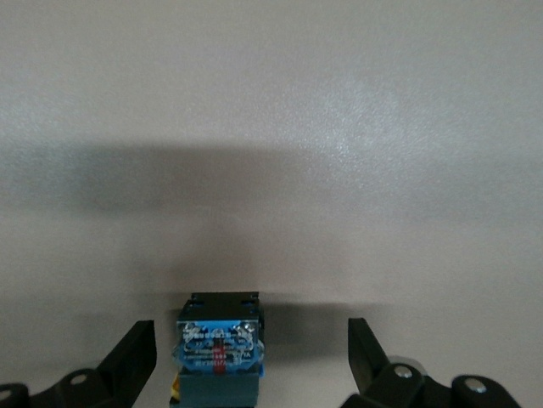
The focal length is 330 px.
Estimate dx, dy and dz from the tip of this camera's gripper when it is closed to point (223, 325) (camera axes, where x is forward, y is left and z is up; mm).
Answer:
(-37, 9, 13)

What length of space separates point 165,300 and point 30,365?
0.242 feet

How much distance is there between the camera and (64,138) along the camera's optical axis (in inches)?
5.60

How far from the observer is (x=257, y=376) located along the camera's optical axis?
12.8cm

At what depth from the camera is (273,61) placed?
0.460 feet

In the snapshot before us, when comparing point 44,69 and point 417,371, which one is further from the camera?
point 44,69

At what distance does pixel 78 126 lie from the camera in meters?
0.142

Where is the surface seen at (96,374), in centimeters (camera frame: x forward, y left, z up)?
(10.6, 5.8, -5.5)

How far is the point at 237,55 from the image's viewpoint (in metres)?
0.140

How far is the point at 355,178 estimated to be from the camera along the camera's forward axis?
149mm

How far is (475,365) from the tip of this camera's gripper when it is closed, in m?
0.115

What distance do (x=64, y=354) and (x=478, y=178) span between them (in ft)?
0.698

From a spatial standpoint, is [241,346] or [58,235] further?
[58,235]

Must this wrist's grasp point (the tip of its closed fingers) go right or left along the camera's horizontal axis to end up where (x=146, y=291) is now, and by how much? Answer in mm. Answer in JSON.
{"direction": "left", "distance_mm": 49}

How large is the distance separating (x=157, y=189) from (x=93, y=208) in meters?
0.030

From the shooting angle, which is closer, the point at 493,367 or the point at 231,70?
the point at 231,70

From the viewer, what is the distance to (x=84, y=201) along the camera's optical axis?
0.146m

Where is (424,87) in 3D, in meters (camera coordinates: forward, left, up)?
(0.144, -0.067, 0.052)

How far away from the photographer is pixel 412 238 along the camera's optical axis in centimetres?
15.3

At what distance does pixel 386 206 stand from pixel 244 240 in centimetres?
6.7

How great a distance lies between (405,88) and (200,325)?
0.132 metres

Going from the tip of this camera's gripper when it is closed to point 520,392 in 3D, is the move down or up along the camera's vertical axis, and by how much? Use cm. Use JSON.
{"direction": "down", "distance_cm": 3.6}

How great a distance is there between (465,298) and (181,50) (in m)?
0.174

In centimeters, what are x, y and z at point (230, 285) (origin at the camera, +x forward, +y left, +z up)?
(15.4, 2.0, -3.7)

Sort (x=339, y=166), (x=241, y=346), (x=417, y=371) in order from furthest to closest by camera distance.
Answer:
(x=339, y=166) → (x=241, y=346) → (x=417, y=371)

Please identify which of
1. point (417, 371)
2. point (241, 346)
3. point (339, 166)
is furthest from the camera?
point (339, 166)

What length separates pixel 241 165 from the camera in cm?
14.6
